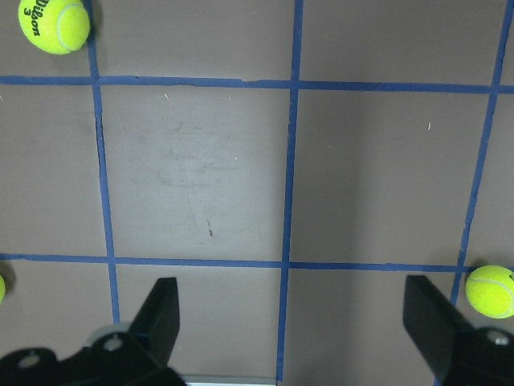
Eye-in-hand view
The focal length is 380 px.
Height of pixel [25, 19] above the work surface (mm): 58
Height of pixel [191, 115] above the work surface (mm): 0
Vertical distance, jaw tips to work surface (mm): 319
